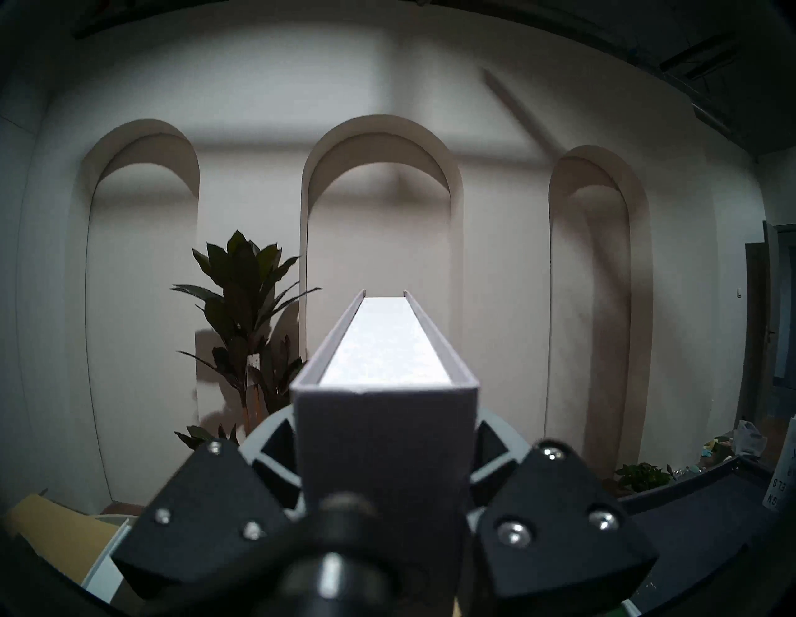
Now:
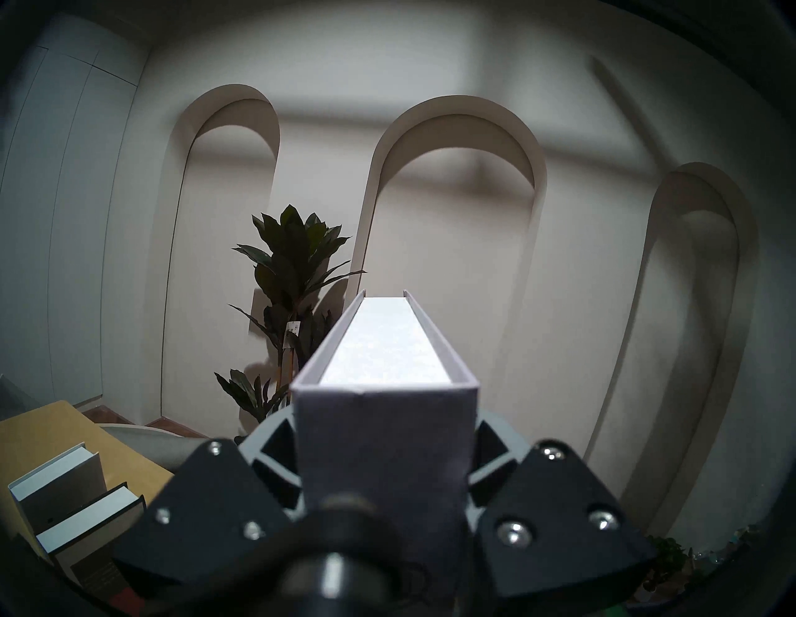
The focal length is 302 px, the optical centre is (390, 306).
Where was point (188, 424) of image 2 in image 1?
[145, 502]
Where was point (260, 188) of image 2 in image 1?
[177, 225]
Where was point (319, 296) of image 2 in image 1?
[271, 325]
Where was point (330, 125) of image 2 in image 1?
[253, 151]
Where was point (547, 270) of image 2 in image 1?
[477, 258]
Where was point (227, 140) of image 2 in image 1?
[135, 179]
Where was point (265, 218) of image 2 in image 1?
[210, 248]
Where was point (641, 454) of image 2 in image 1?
[589, 399]
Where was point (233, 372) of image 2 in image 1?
[190, 429]
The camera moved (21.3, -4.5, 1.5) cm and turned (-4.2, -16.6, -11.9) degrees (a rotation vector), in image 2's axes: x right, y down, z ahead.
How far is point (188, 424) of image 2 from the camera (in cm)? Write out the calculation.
Same point in image 1: (145, 502)
Lens distortion: too large to triangulate
Depth ≈ 193.6 cm
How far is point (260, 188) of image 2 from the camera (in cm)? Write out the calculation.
Same point in image 1: (177, 225)
Lens distortion: too large to triangulate
Depth ≈ 167.4 cm
